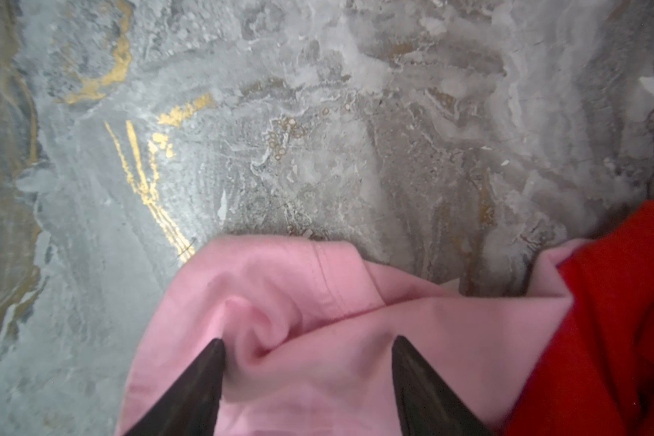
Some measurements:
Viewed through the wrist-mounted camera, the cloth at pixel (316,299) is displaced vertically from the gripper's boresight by 0.012 m up.
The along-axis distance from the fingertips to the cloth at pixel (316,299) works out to 0.013 m.
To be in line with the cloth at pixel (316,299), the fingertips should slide 0.005 m right.
